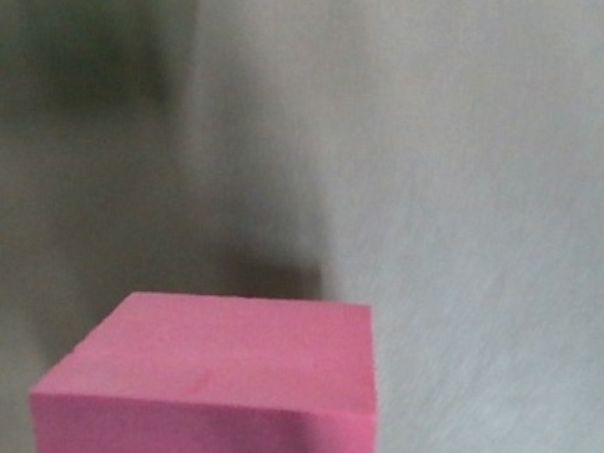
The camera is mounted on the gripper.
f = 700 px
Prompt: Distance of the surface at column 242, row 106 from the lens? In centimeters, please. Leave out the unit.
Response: 20.5

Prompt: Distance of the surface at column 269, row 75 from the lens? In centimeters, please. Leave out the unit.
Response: 20.5

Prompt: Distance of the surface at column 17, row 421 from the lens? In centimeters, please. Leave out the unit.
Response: 20.5

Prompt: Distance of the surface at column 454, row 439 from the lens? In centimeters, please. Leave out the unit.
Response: 20.6

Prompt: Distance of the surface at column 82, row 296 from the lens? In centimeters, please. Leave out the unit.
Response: 20.5

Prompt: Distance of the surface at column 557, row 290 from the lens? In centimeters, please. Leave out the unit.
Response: 20.6

